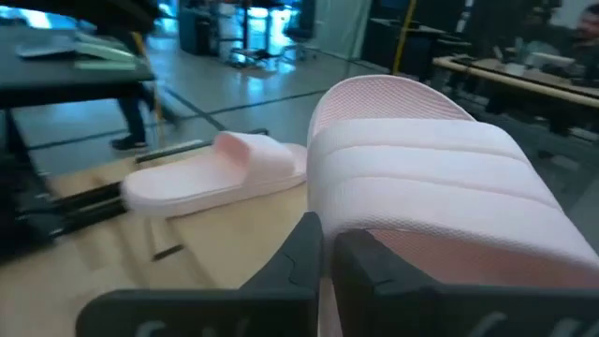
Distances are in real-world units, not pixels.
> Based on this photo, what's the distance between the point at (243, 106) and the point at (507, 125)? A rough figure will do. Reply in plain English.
~2.2 meters
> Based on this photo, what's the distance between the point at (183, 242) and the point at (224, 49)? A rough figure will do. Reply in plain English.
~4.5 meters
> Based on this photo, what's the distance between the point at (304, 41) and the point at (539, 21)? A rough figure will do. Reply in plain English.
~2.8 meters
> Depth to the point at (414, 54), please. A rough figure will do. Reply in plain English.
Roughly 2.7 meters from the viewpoint.
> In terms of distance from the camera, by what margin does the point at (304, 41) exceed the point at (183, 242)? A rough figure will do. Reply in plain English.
4.1 meters farther.
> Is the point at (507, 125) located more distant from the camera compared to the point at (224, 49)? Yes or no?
No
